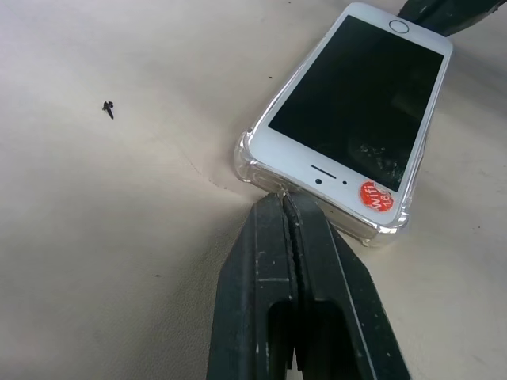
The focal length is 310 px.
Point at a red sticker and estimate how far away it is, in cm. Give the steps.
Location: (375, 195)
Edges: (360, 187), (390, 208)
Apparent size = √((390 − 360)² + (208 − 187)²) = 37 px
True size ≈ 1.2 cm
Distance from the camera = focal length × true size ÷ apparent size = 310 × 1.2 ÷ 37 = 10.1 cm
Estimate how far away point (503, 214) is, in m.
0.120
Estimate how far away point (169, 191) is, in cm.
10.2
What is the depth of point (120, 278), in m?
0.086
